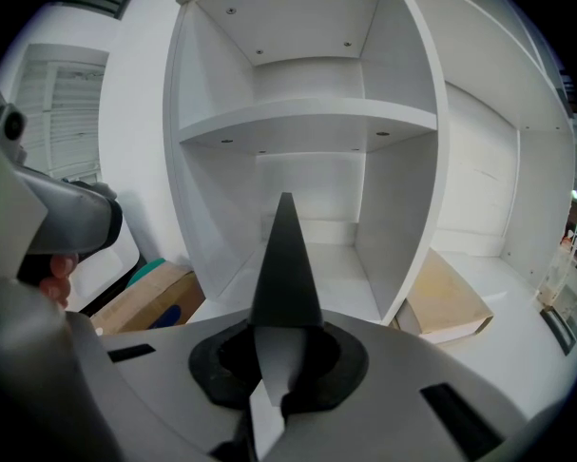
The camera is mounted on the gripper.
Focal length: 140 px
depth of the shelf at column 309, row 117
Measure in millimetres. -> 102
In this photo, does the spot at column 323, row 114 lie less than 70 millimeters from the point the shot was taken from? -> no
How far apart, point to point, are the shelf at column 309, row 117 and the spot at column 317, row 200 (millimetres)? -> 259
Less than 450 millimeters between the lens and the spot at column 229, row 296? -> yes
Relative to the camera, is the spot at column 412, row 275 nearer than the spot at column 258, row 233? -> yes
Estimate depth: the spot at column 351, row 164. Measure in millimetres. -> 306
